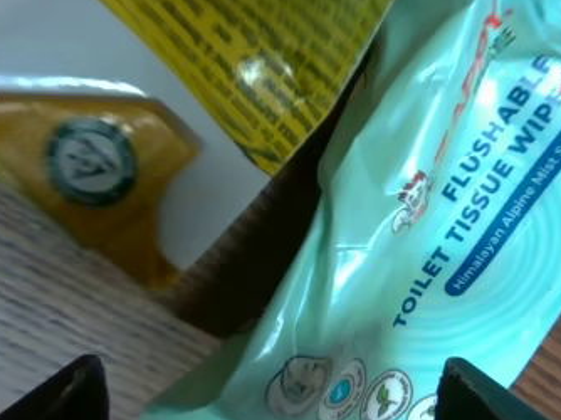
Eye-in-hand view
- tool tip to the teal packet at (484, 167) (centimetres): 6
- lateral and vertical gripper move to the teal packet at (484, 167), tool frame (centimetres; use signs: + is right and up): [4, 3]
